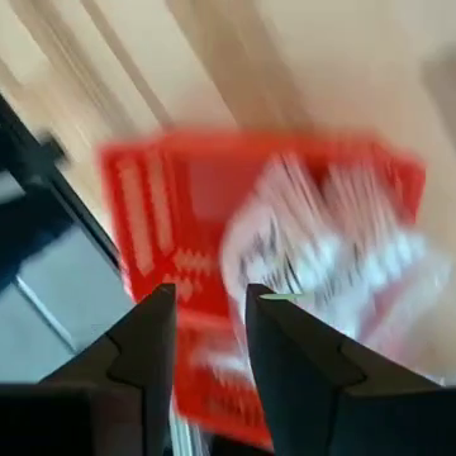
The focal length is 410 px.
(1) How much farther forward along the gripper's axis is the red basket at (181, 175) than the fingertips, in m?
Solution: 0.167m.
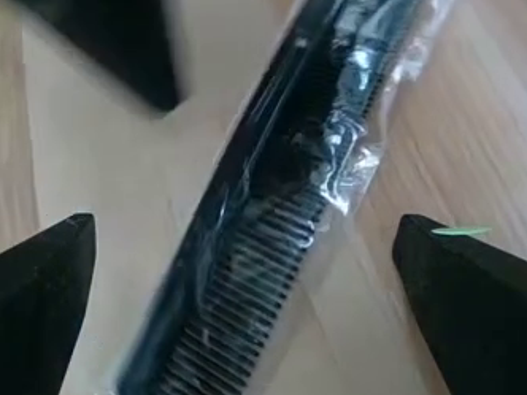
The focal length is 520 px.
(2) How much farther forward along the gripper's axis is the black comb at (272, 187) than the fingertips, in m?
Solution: 0.010m.
